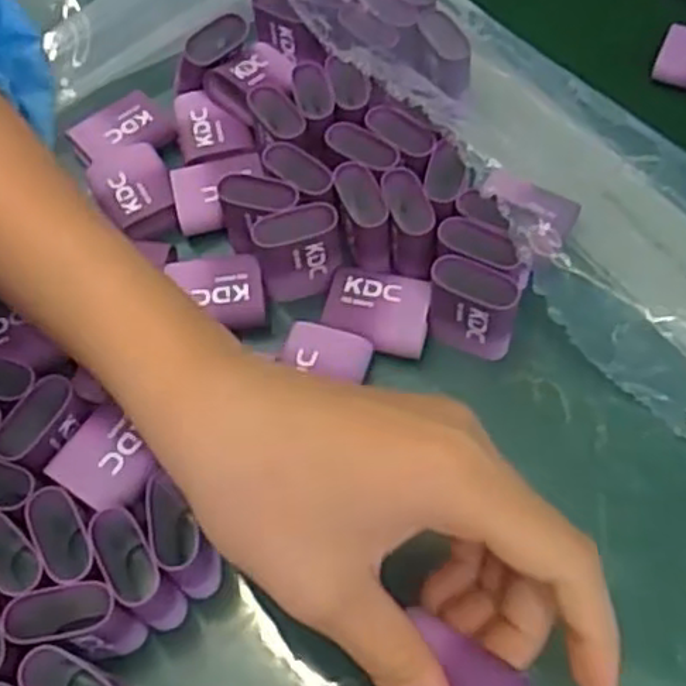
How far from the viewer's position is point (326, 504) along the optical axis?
21.7 cm

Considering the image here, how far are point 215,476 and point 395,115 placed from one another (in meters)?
0.201

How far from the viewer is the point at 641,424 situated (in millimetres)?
331

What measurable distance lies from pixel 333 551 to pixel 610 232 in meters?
0.223

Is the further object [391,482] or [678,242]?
[678,242]

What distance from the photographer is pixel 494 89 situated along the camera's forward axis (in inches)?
16.77

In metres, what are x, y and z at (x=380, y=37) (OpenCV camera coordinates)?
(0.017, -0.138, 0.383)

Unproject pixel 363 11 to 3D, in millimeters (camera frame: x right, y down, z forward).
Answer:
(10, -154, 393)

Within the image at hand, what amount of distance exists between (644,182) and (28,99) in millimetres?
260

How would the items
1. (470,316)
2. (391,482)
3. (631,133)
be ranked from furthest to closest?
1. (631,133)
2. (470,316)
3. (391,482)

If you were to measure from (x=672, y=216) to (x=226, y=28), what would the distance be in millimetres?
220

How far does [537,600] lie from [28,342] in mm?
224

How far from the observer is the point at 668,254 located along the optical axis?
14.55 inches

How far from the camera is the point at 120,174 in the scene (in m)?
0.387

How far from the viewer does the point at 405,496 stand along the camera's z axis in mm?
216

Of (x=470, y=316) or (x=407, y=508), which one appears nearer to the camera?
(x=407, y=508)

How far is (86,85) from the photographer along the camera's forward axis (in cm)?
41.6

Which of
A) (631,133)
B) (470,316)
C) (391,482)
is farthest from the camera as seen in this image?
(631,133)

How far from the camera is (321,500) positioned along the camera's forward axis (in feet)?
0.713

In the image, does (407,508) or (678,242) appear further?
(678,242)

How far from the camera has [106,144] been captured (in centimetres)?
39.6

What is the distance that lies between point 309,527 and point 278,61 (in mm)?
272

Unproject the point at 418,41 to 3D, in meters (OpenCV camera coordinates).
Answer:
(0.034, -0.137, 0.385)
